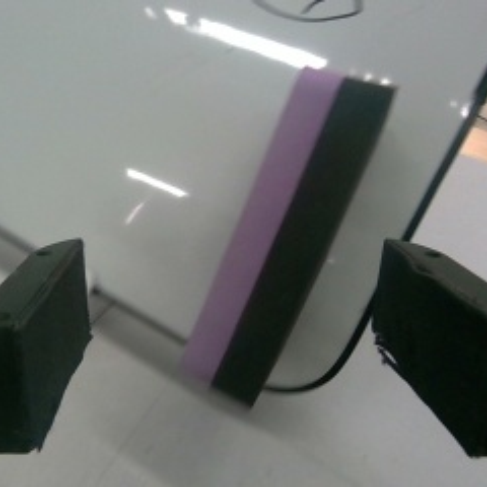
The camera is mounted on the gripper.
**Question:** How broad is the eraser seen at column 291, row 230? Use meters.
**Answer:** 0.029 meters

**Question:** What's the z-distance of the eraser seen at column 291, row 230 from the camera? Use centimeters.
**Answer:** 13.7 centimeters

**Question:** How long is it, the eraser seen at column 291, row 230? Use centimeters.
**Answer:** 10.7 centimeters

